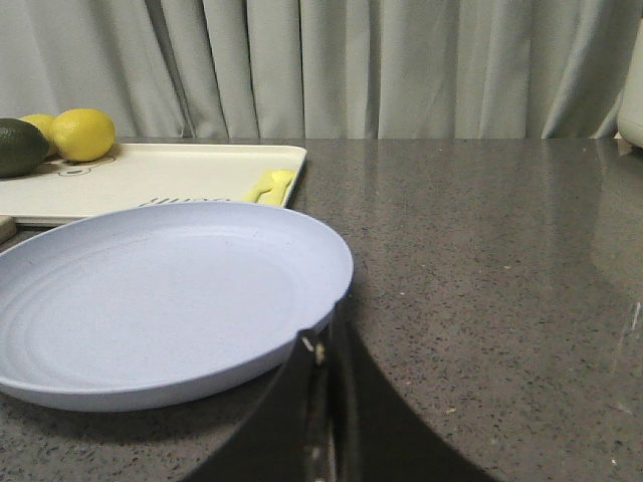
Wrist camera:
[request] Compute the depth of pixel <55, 421> in camera coordinates.
[reply] 228 mm.
[request] I want to know how far pixel <574, 25> is from the camera.
[reply] 656 mm.
[request] is the camera less than 700 mm away from pixel <236, 213>
[reply] Yep.
[request] How far is pixel <66, 104> from me, looking through this camera?
[reply] 776 mm.
[request] Pixel <589, 235> is how far from the camera?
[reply] 409 mm.
[request] What's farther from the viewpoint: pixel <42, 70> or pixel <331, 247>?
[reply] Pixel <42, 70>.
[request] If you measured straight from pixel <574, 25> to pixel <236, 213> with a ruler, what would you get?
[reply] 543 mm.
